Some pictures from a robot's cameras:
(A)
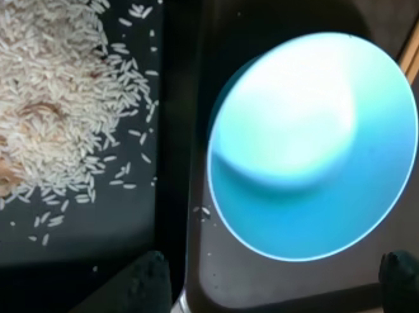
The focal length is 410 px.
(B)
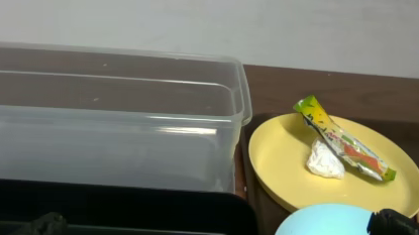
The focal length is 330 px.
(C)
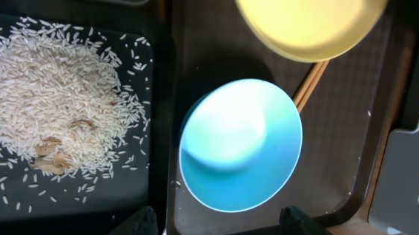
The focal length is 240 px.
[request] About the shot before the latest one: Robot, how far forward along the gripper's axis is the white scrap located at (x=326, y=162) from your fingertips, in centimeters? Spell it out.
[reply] Twenty-two centimetres.
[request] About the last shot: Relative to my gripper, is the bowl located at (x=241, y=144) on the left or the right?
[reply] Right.
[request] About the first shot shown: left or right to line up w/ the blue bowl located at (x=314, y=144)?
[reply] Right.
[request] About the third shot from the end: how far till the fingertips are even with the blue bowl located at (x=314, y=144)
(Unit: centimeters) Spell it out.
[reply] Fifteen centimetres.
